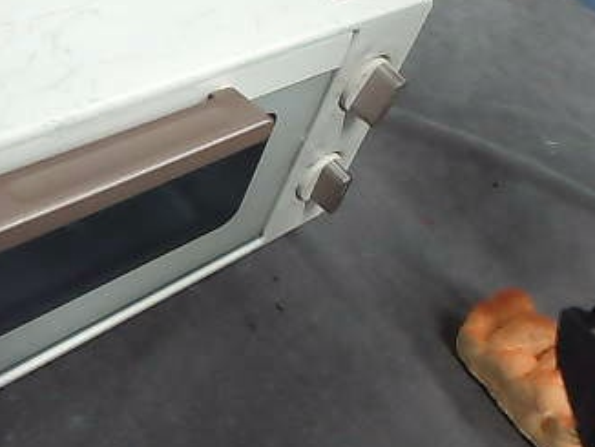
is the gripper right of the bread no
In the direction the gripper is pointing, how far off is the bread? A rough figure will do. approx. 33 centimetres
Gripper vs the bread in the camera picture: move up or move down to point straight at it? down
